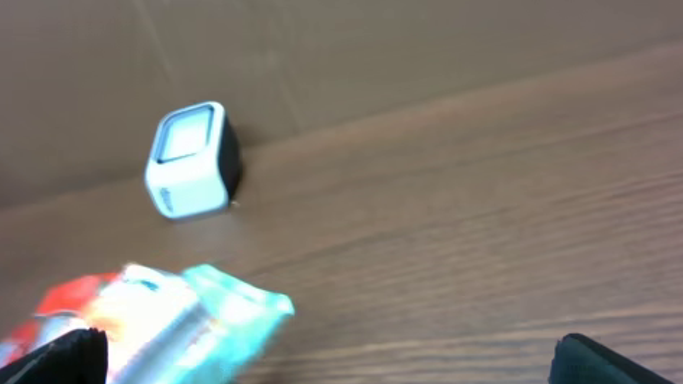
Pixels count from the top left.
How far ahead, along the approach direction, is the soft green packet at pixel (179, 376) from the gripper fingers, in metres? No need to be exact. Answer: 0.07
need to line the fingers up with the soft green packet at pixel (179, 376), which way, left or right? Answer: left
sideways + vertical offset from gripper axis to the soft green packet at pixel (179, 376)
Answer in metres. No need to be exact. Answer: left by 0.06; down by 0.08
